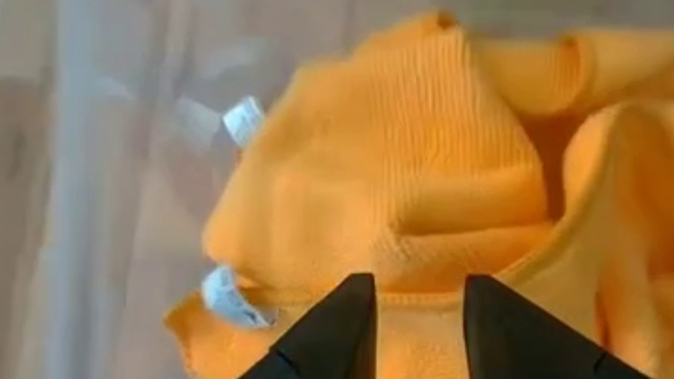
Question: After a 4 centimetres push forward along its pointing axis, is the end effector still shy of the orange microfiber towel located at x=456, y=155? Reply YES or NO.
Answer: YES

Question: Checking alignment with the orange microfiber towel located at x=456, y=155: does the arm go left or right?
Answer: right

